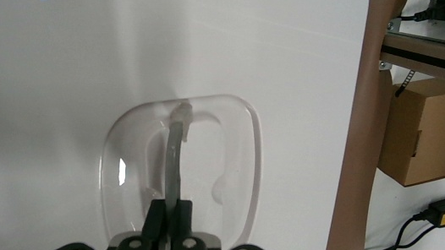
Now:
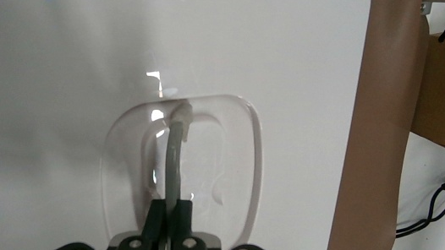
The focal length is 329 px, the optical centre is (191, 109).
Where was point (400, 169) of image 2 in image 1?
[368, 200]
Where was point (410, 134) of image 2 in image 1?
[377, 170]
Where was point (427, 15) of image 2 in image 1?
[390, 69]
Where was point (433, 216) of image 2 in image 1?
[402, 243]
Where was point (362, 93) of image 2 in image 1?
hidden
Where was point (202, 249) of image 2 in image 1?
on the gripper
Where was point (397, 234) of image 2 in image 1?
out of view
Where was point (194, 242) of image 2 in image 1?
on the gripper
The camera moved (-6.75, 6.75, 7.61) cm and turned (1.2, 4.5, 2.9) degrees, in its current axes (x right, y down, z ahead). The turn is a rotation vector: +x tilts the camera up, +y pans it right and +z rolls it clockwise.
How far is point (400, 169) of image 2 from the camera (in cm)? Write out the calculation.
Match in image 1: (368, 200)
Lens distortion: small
Without the rotation = (368, 200) rotated by (-1.2, -4.5, -2.9) degrees = (341, 196)
Shift in x = 341 − 400 = -59 px
Pixels from centre = 341 − 191 = 150 px
Depth = (focal length × move right − pixels from centre × move ahead) / shift = (329 × (-6.75) − 150 × 7.61) / (-59) = (-2220.75 − 1141.5) / (-59) = -3362.25 / (-59) = 57.0 cm
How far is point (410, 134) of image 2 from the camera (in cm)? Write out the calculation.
Match in image 1: (377, 170)
Lens distortion: small
Without the rotation = (377, 170) rotated by (-1.2, -4.5, -2.9) degrees = (348, 166)
Shift in x = 348 − 410 = -62 px
Pixels from centre = 348 − 191 = 157 px
Depth = (focal length × move right − pixels from centre × move ahead) / shift = (329 × (-6.75) − 157 × 7.61) / (-62) = (-2220.75 − 1194.77) / (-62) = -3415.52 / (-62) = 55.1 cm
